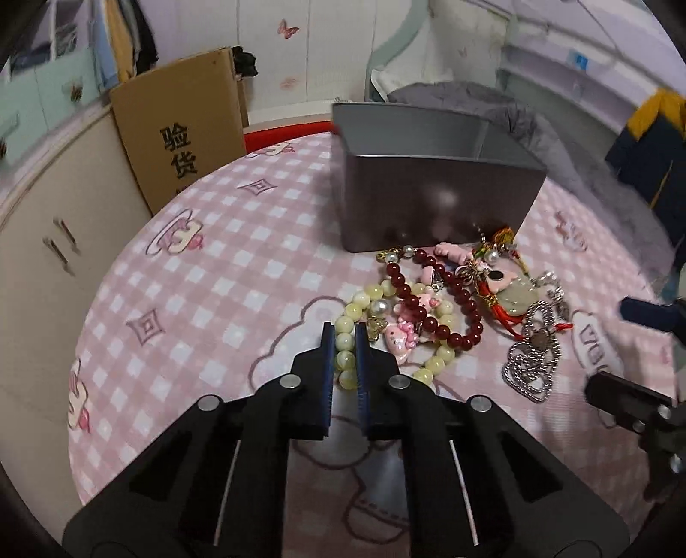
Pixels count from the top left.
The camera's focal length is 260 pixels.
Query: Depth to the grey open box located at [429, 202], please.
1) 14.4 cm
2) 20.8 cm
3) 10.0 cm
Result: 1
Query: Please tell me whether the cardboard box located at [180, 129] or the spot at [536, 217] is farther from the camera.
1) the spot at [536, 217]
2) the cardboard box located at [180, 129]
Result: 2
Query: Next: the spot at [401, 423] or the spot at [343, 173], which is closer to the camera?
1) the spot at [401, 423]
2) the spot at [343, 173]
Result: 1
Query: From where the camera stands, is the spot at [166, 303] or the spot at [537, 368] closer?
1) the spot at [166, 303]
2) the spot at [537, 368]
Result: 2
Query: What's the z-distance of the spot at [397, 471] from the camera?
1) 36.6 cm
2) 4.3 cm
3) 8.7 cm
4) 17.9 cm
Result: 3
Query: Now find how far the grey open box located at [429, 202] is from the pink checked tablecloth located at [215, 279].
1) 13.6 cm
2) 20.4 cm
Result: 1
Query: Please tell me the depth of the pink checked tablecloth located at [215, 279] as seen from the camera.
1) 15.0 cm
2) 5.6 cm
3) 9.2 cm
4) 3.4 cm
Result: 1
